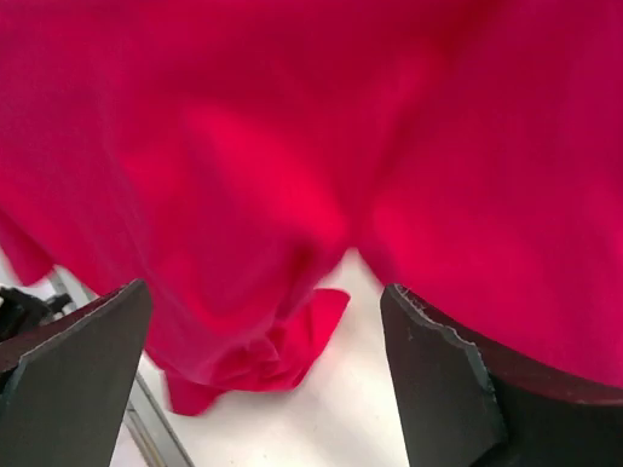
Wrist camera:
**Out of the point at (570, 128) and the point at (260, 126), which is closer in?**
the point at (570, 128)

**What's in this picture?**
A close-up of bright pinkish-red cloth hanging in loose folds over a white surface, with two dark gripper fingers at the bottom edge.

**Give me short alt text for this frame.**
Bright red fabric near gripper fingers

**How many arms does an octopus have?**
An octopus has eight arms.

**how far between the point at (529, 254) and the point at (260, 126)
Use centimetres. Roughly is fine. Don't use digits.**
fifteen centimetres

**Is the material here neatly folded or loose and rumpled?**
Loose and rumpled

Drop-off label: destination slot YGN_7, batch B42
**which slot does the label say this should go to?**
It should go to slot YGN_7.

